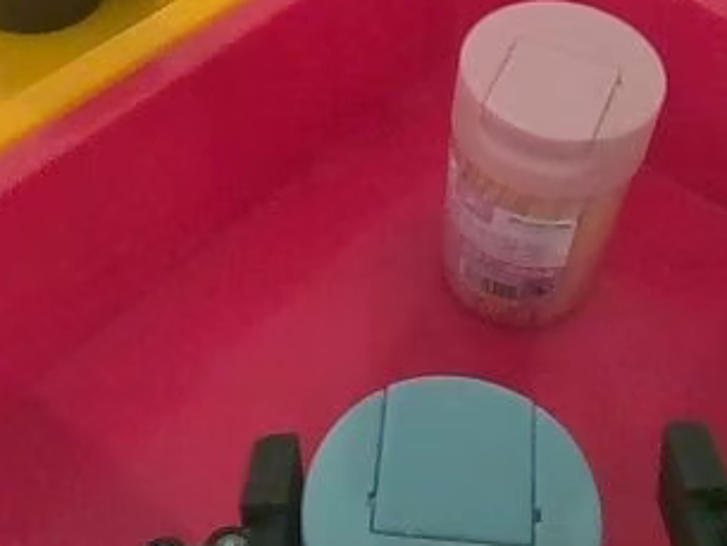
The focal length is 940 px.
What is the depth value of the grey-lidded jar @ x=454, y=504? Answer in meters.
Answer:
0.152 m
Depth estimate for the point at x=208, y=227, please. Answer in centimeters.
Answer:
27.8 cm
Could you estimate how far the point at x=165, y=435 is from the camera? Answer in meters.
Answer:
0.252 m
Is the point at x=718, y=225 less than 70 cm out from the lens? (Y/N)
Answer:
Y
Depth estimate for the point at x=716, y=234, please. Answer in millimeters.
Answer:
289 mm
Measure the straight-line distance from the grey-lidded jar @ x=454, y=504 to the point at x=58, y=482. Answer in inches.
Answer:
5.1 in
